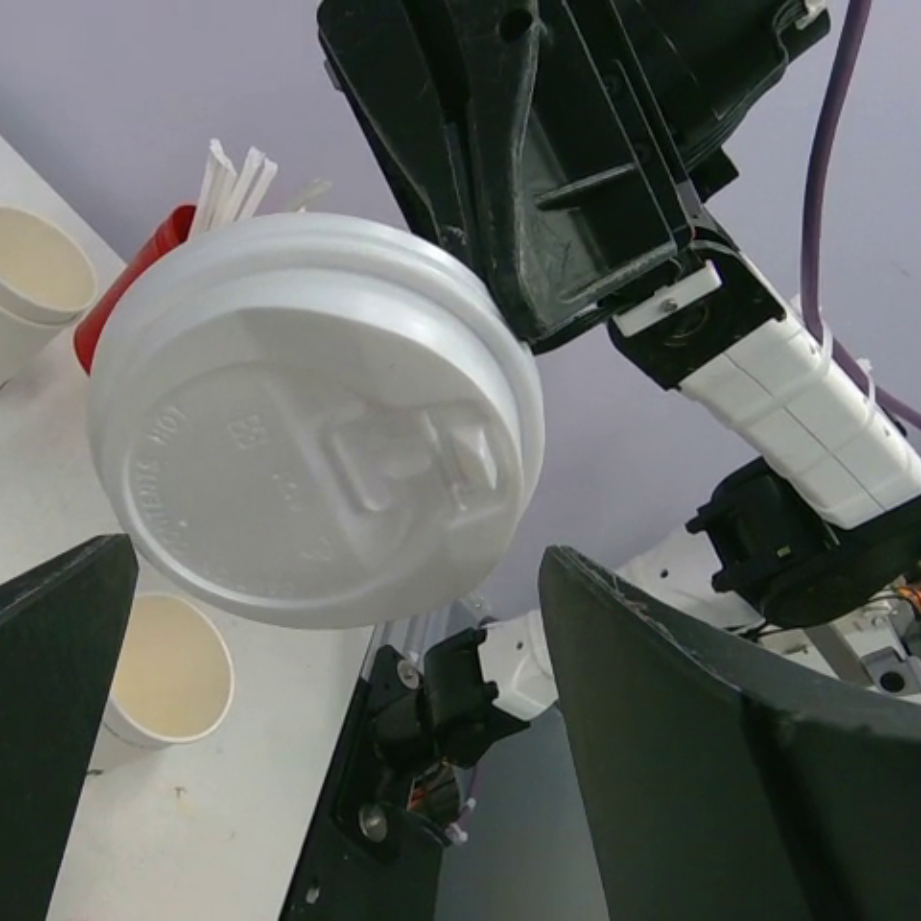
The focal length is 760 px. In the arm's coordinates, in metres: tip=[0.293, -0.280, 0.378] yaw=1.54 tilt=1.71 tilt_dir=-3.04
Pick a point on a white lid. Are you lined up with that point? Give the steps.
White lid: at (317, 436)
Where the gripper would land if lowered straight down: (333, 555)
Error right in the image ≈ -0.023 m
Error up in the image ≈ -0.003 m
Image right, in the arm's axes = (cos(yaw), sin(yaw)) = (cos(1.54), sin(1.54)) = (0.031, 1.000)
Image up, in the arm's axes = (-sin(yaw), cos(yaw)) = (-1.000, 0.031)
Move = error right × image right + error up × image up = -0.023 × (0.031, 1.000) + (-0.003) × (-1.000, 0.031) = (0.002, -0.023) m
New position = tip + move = (0.293, -0.280) + (0.002, -0.023) = (0.295, -0.303) m
Length of the move = √(0.002² + (-0.023)²) = 0.023 m
Lined up (within 0.02 m)? 0.023 ≥ 0.02, so no
